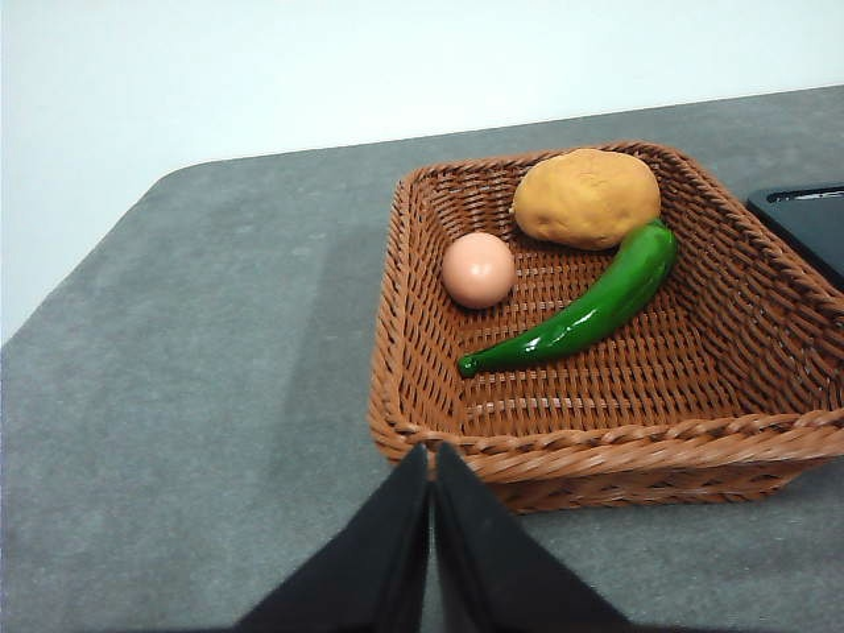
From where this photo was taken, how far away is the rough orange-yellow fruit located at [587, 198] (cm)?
36.8 centimetres.
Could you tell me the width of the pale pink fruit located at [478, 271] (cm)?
4.2 centimetres.
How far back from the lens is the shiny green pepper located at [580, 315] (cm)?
31.0 centimetres.
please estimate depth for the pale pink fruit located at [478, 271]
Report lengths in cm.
33.7 centimetres.
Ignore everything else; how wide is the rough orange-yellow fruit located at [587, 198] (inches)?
3.6 inches.
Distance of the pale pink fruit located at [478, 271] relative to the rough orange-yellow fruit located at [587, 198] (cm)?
8.9 centimetres.
